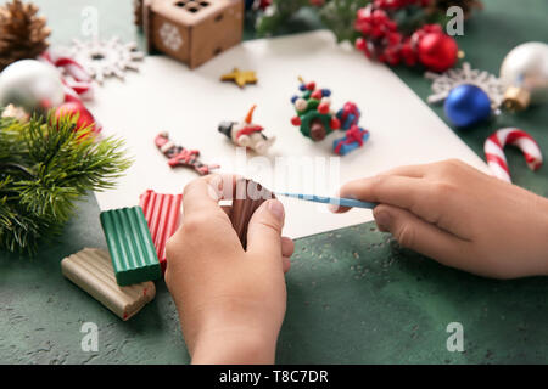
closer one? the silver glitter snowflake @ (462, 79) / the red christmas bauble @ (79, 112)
The red christmas bauble.
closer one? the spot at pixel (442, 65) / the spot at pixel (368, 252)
The spot at pixel (368, 252).
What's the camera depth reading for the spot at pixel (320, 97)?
80.9 cm.
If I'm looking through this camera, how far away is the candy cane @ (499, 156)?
80.7 cm.
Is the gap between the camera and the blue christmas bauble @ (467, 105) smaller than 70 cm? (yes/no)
No.
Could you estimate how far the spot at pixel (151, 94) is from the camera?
85.2 cm.
